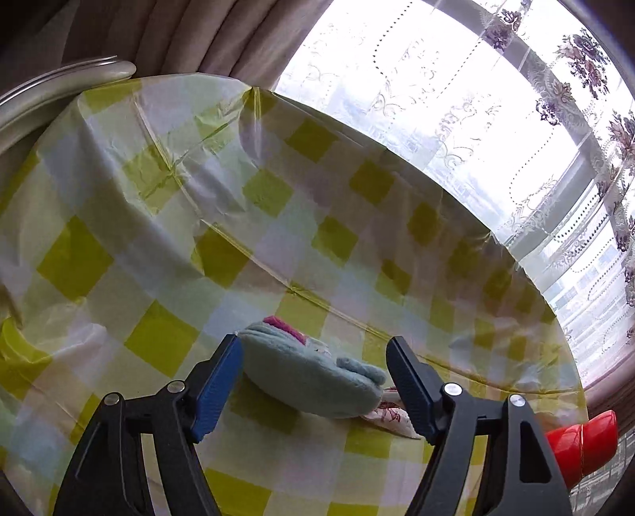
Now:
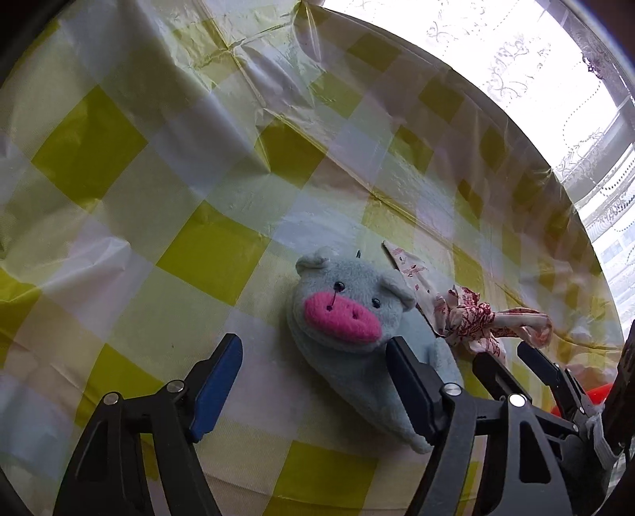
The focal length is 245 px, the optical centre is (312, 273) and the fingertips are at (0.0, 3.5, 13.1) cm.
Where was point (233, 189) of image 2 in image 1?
[175, 291]
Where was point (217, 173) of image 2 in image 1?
[163, 279]
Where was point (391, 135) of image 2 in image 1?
[316, 227]
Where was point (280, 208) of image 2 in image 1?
[210, 306]
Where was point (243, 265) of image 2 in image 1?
[180, 350]
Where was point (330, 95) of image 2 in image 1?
[262, 194]
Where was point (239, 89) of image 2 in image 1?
[179, 208]
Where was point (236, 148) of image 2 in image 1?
[176, 259]
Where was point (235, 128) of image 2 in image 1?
[175, 243]
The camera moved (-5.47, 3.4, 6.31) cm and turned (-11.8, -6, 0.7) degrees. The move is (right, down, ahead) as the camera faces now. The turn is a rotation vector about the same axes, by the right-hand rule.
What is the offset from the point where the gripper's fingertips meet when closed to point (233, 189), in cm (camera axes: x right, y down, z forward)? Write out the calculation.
In image 1: (175, 291)
Lens distortion: too large to triangulate
Depth by eye ≈ 16.2 cm
Right of the camera ≈ -5.7 cm
Down from the camera ≈ -6.0 cm
Offset = (right, down, depth) - fingertips = (-5.7, -6.0, 16.2) - (0.0, 3.5, 13.1) = (-5.7, -9.5, 3.1) cm
Between the fingers? no
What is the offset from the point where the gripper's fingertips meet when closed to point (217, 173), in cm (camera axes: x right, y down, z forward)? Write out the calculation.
In image 1: (163, 279)
Lens distortion: too large to triangulate
Depth by eye ≈ 15.2 cm
Right of the camera ≈ -6.7 cm
Down from the camera ≈ -7.0 cm
Offset = (right, down, depth) - fingertips = (-6.7, -7.0, 15.2) - (0.0, 3.5, 13.1) = (-6.7, -10.5, 2.1) cm
Between the fingers? no
